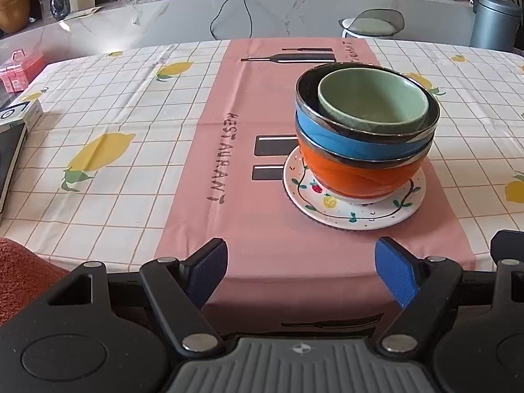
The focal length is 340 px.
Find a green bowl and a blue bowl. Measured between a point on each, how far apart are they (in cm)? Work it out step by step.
Green bowl: pixel (373, 100), depth ≈ 31.8 cm
Blue bowl: pixel (335, 143), depth ≈ 26.0 cm
Gap across the image ≈ 6.3 cm
Depth gap = 31.8 - 26.0 = 5.8 cm
Straight-line distance = sqrt(gap across the image^2 + depth gap^2) = sqrt(6.3^2 + 5.8^2) = 8.6 cm
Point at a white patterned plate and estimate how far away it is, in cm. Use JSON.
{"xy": [338, 213], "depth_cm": 31.6}
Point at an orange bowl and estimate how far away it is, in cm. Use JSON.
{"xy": [350, 182], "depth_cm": 27.9}
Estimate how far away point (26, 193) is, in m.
0.34
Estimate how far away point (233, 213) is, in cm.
32.9
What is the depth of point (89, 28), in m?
1.53
